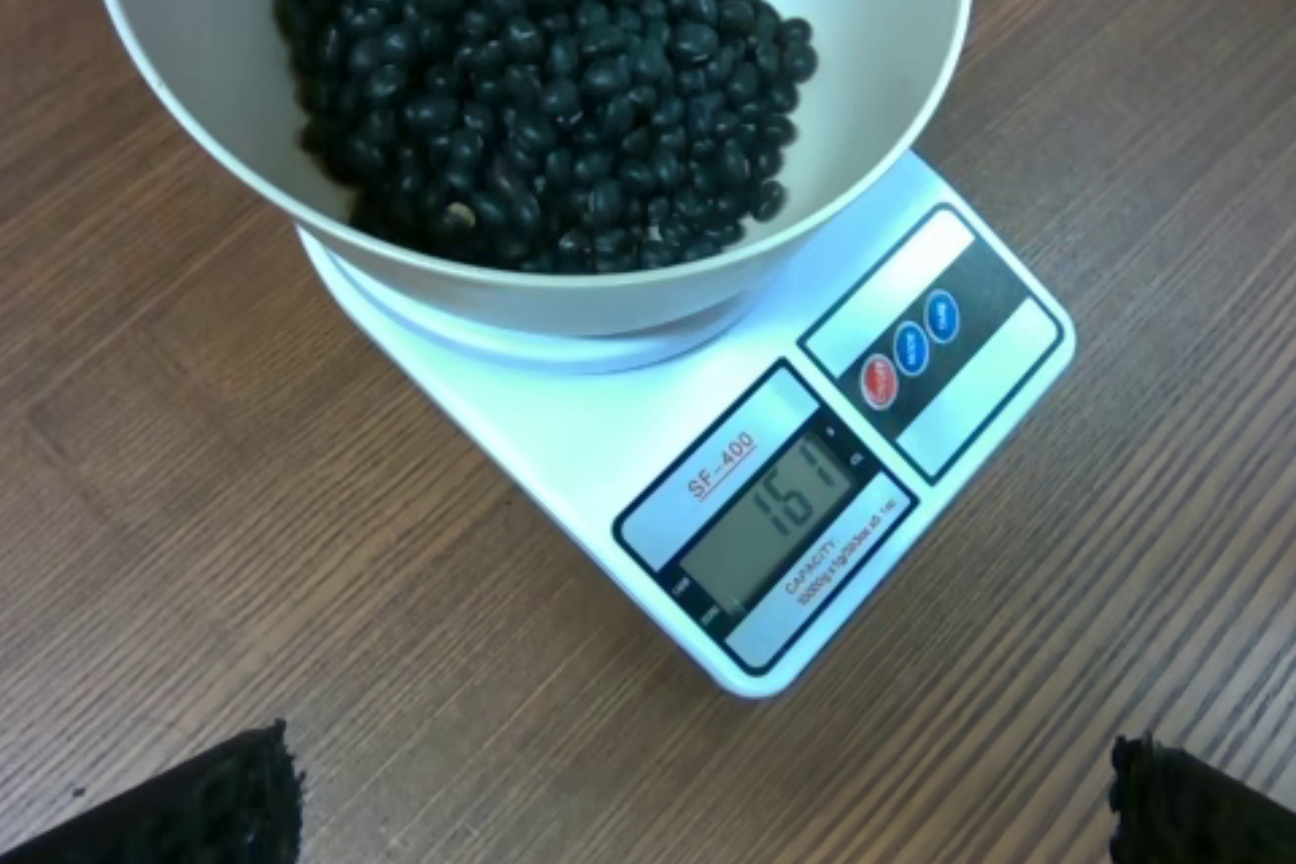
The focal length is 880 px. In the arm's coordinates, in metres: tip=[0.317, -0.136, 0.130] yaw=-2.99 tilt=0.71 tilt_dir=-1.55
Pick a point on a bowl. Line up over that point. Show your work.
Bowl: pixel (198, 31)
Where the gripper would land: (657, 730)
Gap right in the picture: about -0.102 m
Gap up in the picture: about 0.140 m
Picture right, in the arm's axes = (cos(yaw), sin(yaw)) = (cos(-2.99), sin(-2.99)) = (-0.989, -0.151)
Picture up, in the arm's axes = (-sin(yaw), cos(yaw)) = (0.151, -0.989)
Move = gap right * picture right + gap up * picture up = -0.102 * (-0.989, -0.151) + 0.140 * (0.151, -0.989) = (0.122, -0.123) m
Target = tip + move = (0.317, -0.136) + (0.122, -0.123) = (0.439, -0.259) m
Distance to move = sqrt(0.122^2 + (-0.123)^2) = 0.173 m
Lined up to begin with (within 0.02 m)? 0.173 >= 0.02, so no
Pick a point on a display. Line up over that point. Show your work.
Display: pixel (773, 517)
Where the gripper would land: (657, 730)
Gap right in the picture: about 0.029 m
Gap up in the picture: about 0.056 m
Picture right, in the arm's axes = (cos(yaw), sin(yaw)) = (cos(-2.99), sin(-2.99)) = (-0.989, -0.151)
Picture up, in the arm's axes = (-sin(yaw), cos(yaw)) = (0.151, -0.989)
Move = gap right * picture right + gap up * picture up = 0.029 * (-0.989, -0.151) + 0.056 * (0.151, -0.989) = (-0.020, -0.060) m
Target = tip + move = (0.317, -0.136) + (-0.020, -0.060) = (0.297, -0.196) m
Distance to move = sqrt((-0.020)^2 + (-0.060)^2) = 0.063 m
Lined up to begin with (within 0.02 m)? 0.063 >= 0.02, so no
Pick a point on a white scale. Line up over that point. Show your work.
White scale: pixel (743, 446)
Where the gripper would land: (657, 730)
Gap right in the picture: about 0.021 m
Gap up in the picture: about 0.075 m
Picture right, in the arm's axes = (cos(yaw), sin(yaw)) = (cos(-2.99), sin(-2.99)) = (-0.989, -0.151)
Picture up, in the arm's axes = (-sin(yaw), cos(yaw)) = (0.151, -0.989)
Move = gap right * picture right + gap up * picture up = 0.021 * (-0.989, -0.151) + 0.075 * (0.151, -0.989) = (-0.009, -0.077) m
Target = tip + move = (0.317, -0.136) + (-0.009, -0.077) = (0.308, -0.213) m
Distance to move = sqrt((-0.009)^2 + (-0.077)^2) = 0.078 m
Lined up to begin with (within 0.02 m)? 0.078 >= 0.02, so no
